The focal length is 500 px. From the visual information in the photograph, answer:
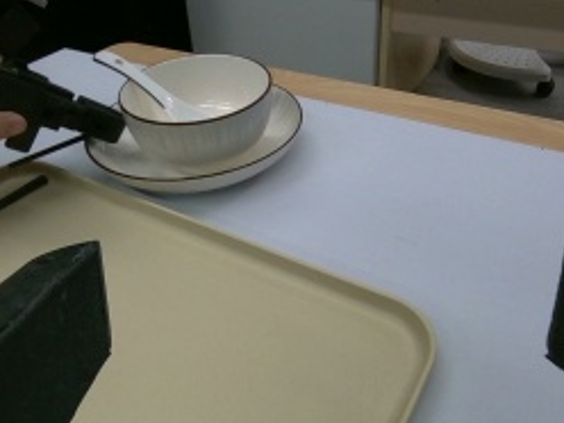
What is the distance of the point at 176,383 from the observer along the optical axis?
0.824 feet

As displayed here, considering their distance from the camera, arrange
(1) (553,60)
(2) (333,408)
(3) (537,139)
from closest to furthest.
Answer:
(2) (333,408), (3) (537,139), (1) (553,60)

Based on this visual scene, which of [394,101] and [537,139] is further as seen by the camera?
[394,101]

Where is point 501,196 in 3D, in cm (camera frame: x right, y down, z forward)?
(15.9, -1.0, 35.8)

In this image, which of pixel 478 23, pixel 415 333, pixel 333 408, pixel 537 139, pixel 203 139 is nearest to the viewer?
pixel 333 408

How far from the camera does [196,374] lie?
10.05 inches

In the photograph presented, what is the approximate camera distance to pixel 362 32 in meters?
1.50

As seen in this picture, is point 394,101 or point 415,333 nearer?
point 415,333

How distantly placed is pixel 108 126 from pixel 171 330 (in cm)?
19.2

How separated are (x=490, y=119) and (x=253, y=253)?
0.973ft

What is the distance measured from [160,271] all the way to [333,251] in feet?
0.37

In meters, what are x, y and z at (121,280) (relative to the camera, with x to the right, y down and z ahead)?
(-0.102, 0.044, 0.313)

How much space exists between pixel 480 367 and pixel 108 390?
0.19 meters

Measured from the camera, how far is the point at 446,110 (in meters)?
0.50

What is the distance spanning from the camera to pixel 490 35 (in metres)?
1.36

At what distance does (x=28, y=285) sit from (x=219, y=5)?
1733 mm

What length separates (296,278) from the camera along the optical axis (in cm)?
30.1

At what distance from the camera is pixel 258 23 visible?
163.4 cm

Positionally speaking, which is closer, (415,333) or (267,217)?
(415,333)

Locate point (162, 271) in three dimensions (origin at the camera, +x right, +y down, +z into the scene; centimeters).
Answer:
(-7.6, 3.9, 31.7)

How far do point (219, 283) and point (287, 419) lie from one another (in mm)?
100

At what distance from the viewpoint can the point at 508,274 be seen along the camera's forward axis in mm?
298

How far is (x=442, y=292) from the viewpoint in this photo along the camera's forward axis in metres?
0.29
